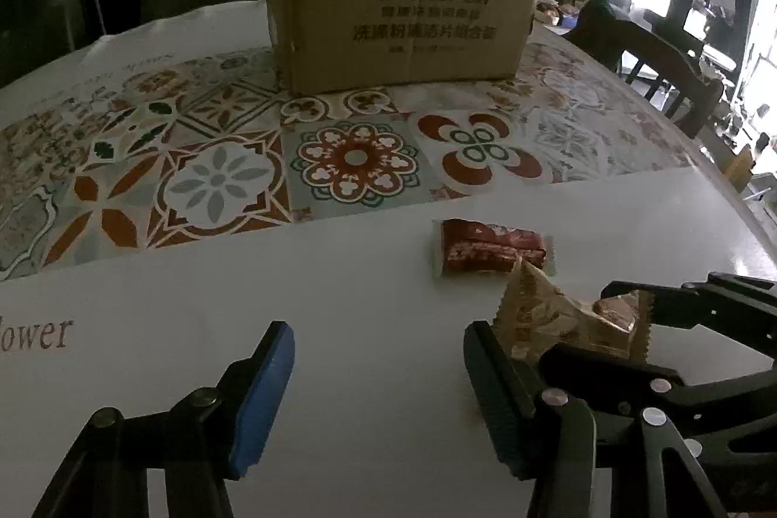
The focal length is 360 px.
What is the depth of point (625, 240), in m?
0.195
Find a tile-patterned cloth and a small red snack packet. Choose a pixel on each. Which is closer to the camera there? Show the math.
Tile-patterned cloth: pixel (197, 148), depth: about 22.7 cm
Small red snack packet: pixel (470, 246), depth: about 16.3 cm
Comparison: 16.3 < 22.7
Answer: small red snack packet
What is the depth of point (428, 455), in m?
0.118
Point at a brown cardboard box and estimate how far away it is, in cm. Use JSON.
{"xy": [369, 0], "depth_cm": 22.2}
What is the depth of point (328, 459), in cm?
11.5
